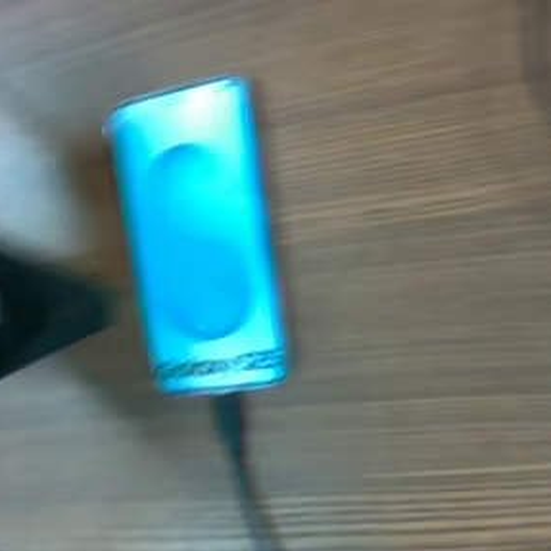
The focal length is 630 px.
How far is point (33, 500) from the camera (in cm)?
35.7
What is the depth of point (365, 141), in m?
0.284
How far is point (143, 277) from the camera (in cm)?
31.4
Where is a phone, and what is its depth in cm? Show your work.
Location: (179, 131)
Edge pixels: (175, 89), (220, 391)
Size in the image = √((220 - 175)² + (391 - 89)²) = 305 px
True size ≈ 14.6 cm
Depth = focal length × true size / size in the image = 630 × 14.6 / 305 = 30.2 cm
